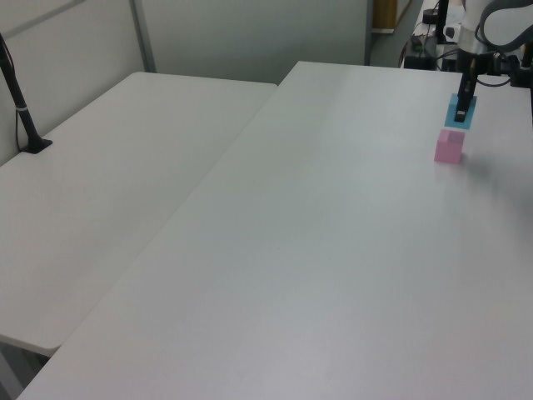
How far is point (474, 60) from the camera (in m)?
1.137
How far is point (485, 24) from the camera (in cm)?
97.6
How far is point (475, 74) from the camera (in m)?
1.147
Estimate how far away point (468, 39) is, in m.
1.102
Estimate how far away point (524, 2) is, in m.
0.920
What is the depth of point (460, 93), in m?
1.154
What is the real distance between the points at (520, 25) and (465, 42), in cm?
18.0
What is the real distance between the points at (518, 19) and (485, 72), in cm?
22.4
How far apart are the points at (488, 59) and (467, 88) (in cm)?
7.4
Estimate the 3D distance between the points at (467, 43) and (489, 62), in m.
0.077
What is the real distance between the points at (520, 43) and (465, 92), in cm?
19.9
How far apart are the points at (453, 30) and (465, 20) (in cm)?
5.4
